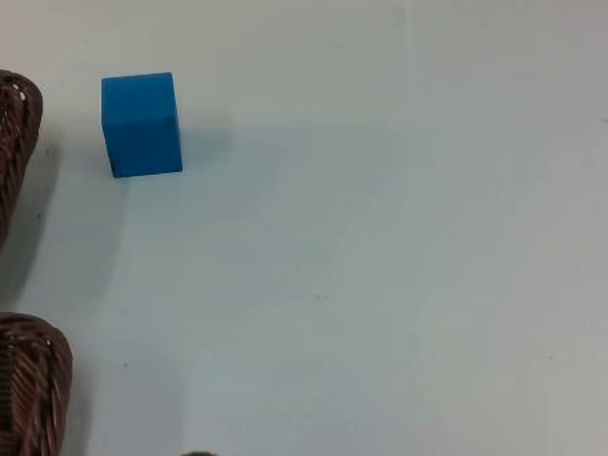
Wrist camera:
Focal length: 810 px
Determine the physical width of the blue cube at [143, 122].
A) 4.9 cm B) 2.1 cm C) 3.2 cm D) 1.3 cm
A
